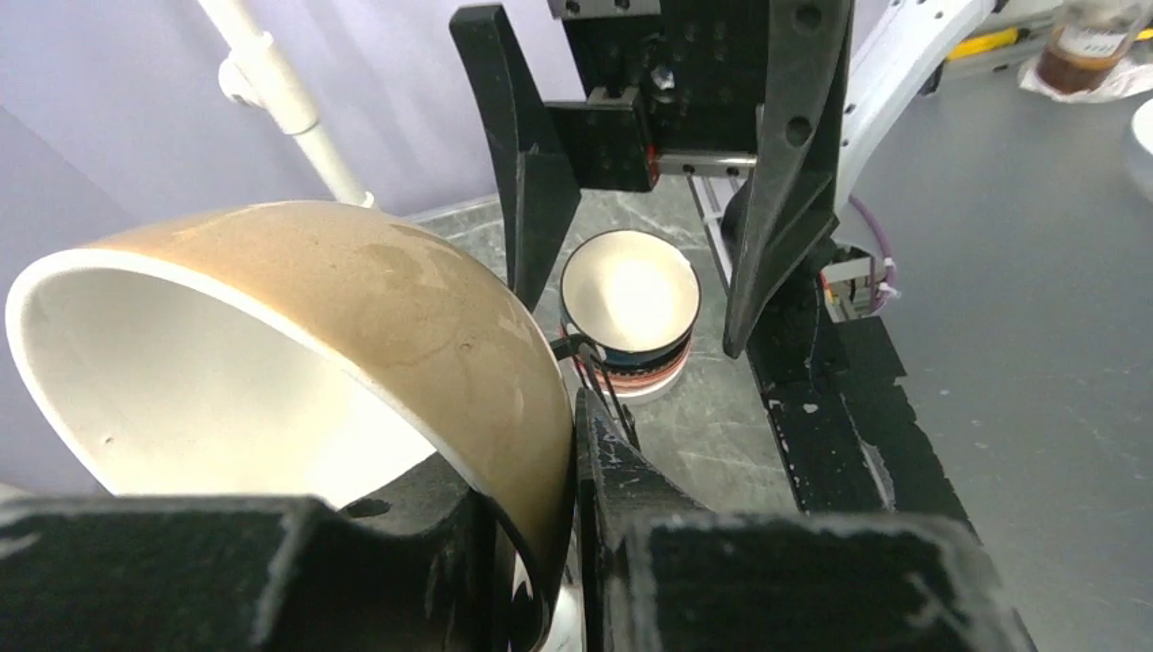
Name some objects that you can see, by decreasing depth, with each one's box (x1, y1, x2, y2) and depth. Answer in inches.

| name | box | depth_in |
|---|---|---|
| glass jar | [1036, 0, 1153, 94] | 23.8 |
| white pipe | [199, 0, 375, 208] | 16.3 |

